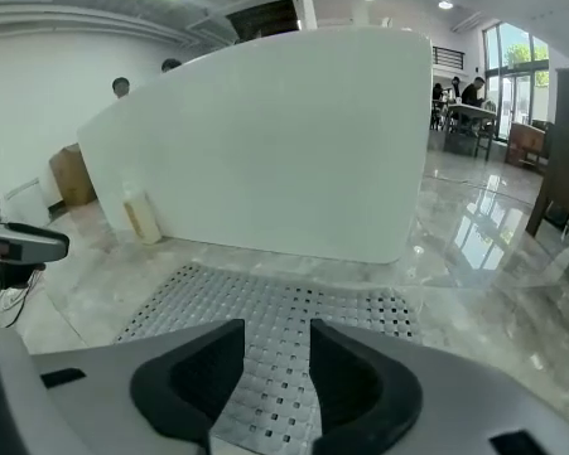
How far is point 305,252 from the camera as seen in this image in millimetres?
577

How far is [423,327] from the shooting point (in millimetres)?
338

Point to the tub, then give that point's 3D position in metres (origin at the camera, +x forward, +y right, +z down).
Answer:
[278, 143], at (0.440, -0.014, -0.205)

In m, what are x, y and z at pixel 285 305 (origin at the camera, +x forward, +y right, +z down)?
(0.428, 0.004, 0.183)

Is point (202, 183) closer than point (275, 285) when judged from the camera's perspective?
No

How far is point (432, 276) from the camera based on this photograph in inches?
17.85

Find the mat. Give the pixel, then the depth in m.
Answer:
(251,299), 0.449 m

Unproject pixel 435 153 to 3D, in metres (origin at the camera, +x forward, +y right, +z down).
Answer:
(2.193, 2.113, -1.031)

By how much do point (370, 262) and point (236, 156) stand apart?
1.578 feet

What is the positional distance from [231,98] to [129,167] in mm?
509

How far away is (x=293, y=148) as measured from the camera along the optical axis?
438 mm

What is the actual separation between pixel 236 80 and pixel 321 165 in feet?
0.952

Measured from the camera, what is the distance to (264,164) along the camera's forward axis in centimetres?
47.7

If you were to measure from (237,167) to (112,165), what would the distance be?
1.999 feet

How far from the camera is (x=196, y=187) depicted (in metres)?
0.565

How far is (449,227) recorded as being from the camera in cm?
64.7

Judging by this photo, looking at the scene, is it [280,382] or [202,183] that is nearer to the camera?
[280,382]

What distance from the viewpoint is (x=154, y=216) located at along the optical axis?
679mm

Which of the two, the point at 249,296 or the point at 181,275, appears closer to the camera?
the point at 249,296
